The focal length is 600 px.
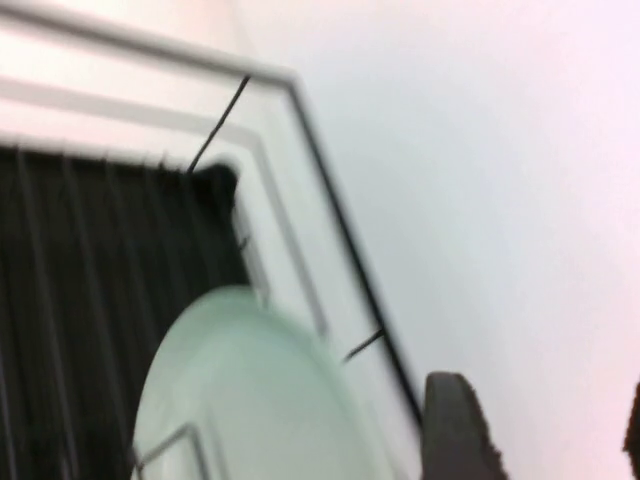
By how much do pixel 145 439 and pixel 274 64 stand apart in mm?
379

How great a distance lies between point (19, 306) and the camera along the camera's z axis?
34.9 cm

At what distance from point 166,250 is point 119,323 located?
6.6 cm

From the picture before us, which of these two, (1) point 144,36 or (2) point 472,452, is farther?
(1) point 144,36

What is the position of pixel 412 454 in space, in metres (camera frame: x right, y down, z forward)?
(0.074, 0.152, 0.443)

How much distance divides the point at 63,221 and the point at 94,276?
41mm

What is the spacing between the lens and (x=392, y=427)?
44.8cm

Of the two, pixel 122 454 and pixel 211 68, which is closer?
pixel 122 454

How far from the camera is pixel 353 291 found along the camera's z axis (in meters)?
0.50

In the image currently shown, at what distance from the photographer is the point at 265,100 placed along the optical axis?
1.806ft

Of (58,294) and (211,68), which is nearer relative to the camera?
(58,294)

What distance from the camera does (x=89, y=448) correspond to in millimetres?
329

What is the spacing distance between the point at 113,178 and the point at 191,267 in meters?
0.08

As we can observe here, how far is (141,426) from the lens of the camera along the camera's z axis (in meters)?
0.34

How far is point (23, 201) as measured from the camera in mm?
379

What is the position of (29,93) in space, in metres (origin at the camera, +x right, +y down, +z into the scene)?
(-0.191, -0.104, 0.412)

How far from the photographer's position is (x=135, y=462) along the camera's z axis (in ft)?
1.09
